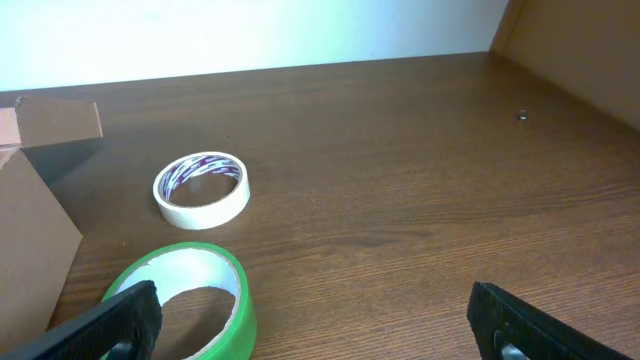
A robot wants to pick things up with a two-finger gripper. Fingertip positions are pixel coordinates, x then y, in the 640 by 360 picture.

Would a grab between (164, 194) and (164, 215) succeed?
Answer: No

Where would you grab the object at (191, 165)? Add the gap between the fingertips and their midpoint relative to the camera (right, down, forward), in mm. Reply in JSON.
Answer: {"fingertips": [[148, 209], [180, 200]], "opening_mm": 30, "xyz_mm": [-151, 26, 320]}

